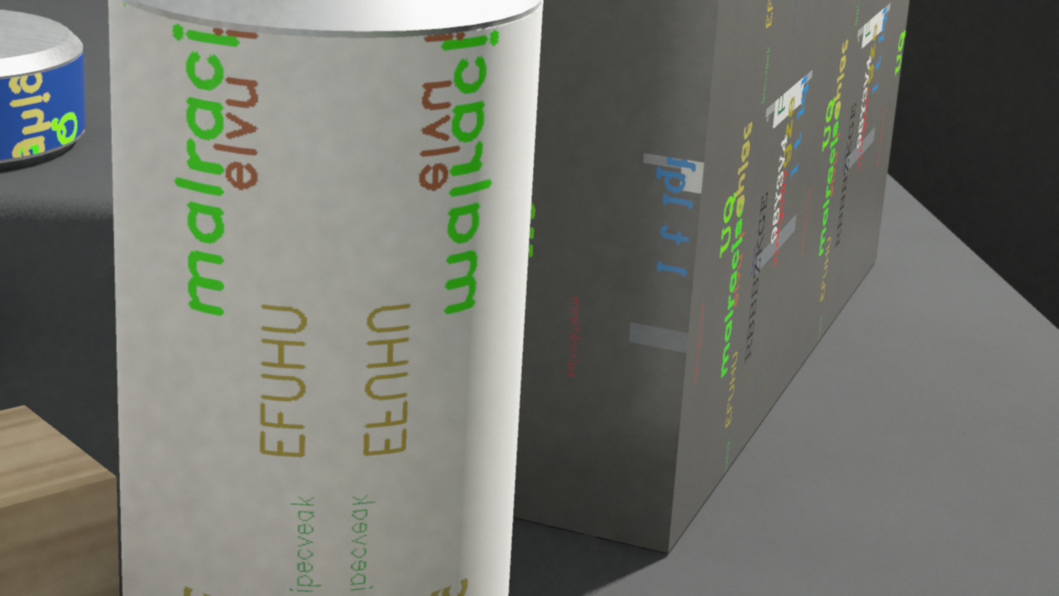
Input: Find the distance between the point at (409, 443) and the camera.
A: 1.039 m B: 0.285 m C: 0.544 m
Output: B
Input: Find the distance between the point at (62, 264) and the camera.
A: 0.504 m B: 0.281 m C: 0.905 m
Output: A
Input: Find the distance between the point at (302, 449) and the camera.
A: 0.601 m B: 0.280 m
Output: B
Input: Find the distance between the point at (597, 372) and the camera.
A: 0.363 m B: 1.046 m C: 0.213 m D: 0.616 m
Output: A
Input: Find the distance between the point at (251, 300) and the camera.
A: 0.273 m B: 0.062 m C: 0.131 m D: 0.570 m
Output: A
Input: Find the distance between the point at (56, 584) and the camera.
A: 0.184 m B: 0.330 m C: 0.103 m
Output: B
Input: What distance is the point at (244, 178) from the camera at?
A: 0.266 m B: 0.389 m
Output: A
